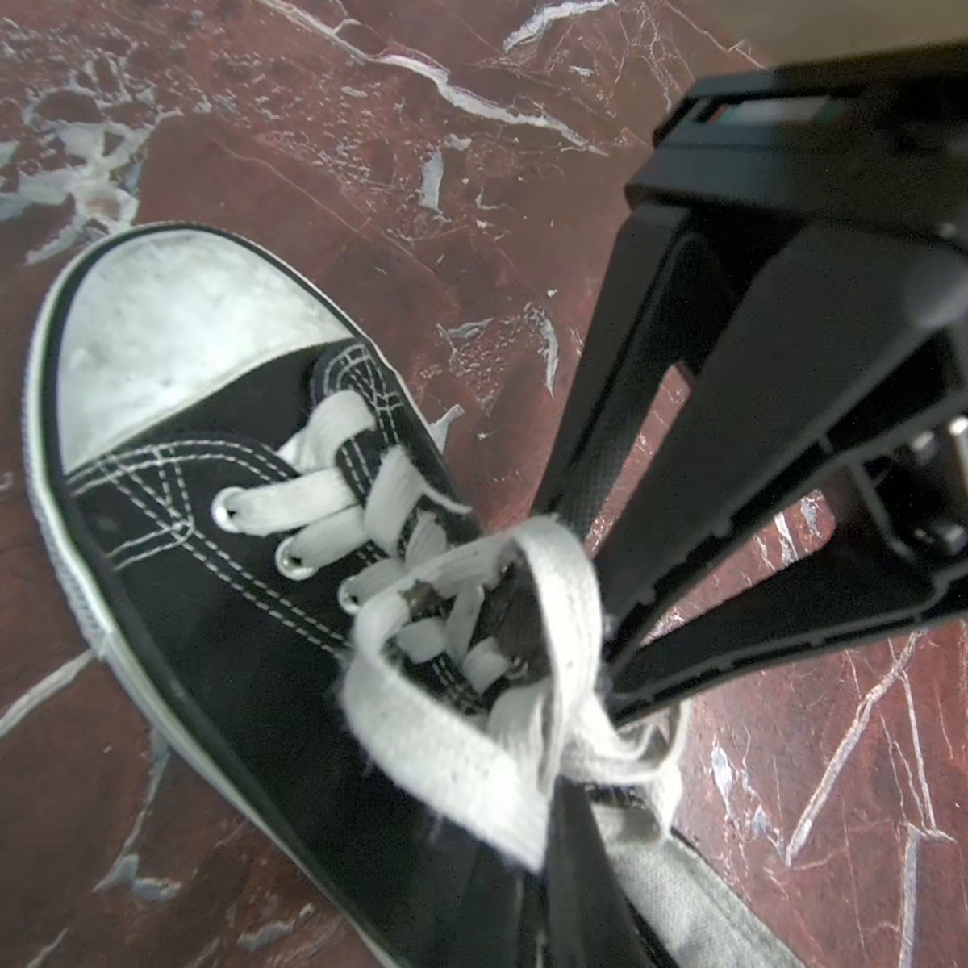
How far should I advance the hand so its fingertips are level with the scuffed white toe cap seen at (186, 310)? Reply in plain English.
In the gripper's forward direction, the gap from the tips to the scuffed white toe cap seen at (186, 310) measures 0.070 metres.
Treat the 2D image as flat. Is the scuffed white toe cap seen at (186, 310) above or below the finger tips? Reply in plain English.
In the 2D image, the scuffed white toe cap seen at (186, 310) is above the finger tips.
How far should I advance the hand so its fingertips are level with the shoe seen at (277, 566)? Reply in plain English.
In the gripper's forward direction, the gap from the tips to the shoe seen at (277, 566) measures 0.042 metres.
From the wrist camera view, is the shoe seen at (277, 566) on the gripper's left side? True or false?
true
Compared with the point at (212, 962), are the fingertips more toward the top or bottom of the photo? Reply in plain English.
The fingertips are closer to the top edge than the point at (212, 962).
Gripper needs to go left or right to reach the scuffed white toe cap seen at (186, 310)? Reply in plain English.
To reach the scuffed white toe cap seen at (186, 310), the hand has to go left.
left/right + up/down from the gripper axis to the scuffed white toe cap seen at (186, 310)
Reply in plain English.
The sideways and vertical offset from the gripper's axis to the scuffed white toe cap seen at (186, 310) is 0.083 metres to the left and 0.064 metres up.
